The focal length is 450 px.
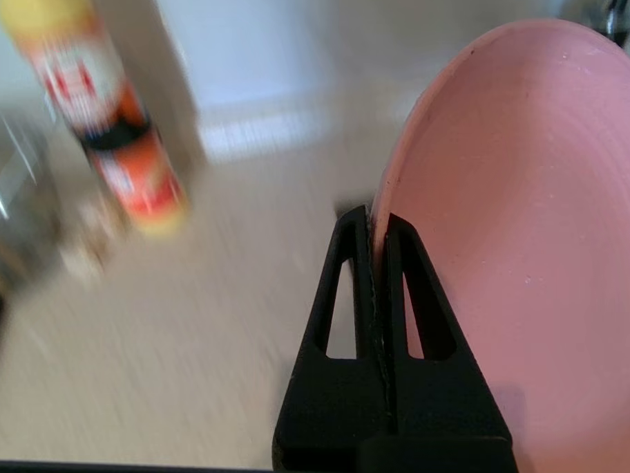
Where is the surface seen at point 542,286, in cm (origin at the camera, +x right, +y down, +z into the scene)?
(9.7, 2.1, 18.9)

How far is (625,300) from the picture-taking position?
0.202m

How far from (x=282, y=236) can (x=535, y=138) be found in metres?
0.247

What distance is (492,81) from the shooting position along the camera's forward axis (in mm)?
168

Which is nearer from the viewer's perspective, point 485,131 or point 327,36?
point 485,131

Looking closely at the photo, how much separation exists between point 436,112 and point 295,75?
31.6cm

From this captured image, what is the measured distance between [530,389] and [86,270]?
352 millimetres

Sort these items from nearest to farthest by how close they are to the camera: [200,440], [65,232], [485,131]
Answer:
[485,131], [200,440], [65,232]

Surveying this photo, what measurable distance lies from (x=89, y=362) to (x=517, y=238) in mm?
305

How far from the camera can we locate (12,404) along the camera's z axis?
317mm

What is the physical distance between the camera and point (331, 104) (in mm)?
465

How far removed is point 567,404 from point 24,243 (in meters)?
0.403

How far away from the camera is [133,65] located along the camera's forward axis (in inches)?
16.32

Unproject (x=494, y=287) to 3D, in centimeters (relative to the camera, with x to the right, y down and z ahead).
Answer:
(7.3, 2.0, 17.9)

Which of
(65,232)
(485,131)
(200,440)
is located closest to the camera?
(485,131)

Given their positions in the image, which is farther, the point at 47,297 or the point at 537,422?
the point at 47,297

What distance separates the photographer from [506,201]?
0.181m

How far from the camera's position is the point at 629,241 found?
20.3 centimetres

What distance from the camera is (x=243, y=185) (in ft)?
1.452

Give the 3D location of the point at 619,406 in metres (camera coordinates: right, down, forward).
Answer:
(0.134, 0.075, 0.192)

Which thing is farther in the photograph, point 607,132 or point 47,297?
point 47,297

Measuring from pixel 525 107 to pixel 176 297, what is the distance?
289 millimetres

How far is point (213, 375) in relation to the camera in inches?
12.62
